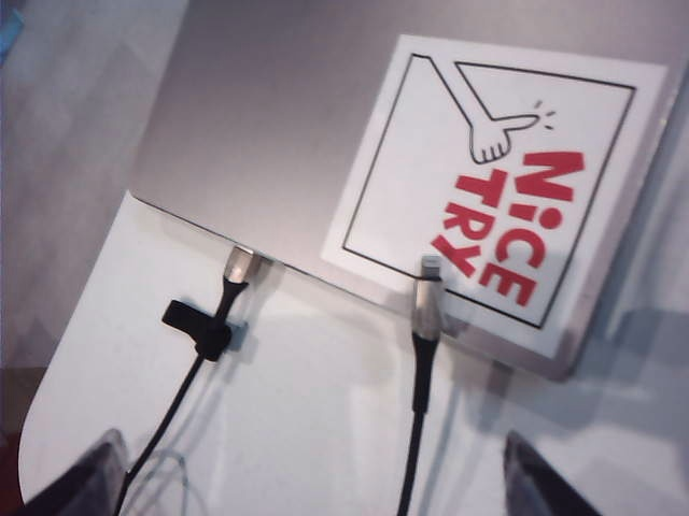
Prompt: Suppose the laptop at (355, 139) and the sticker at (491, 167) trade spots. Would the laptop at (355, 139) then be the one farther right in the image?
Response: Yes.

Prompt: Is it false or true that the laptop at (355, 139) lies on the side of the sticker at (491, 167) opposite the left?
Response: False.

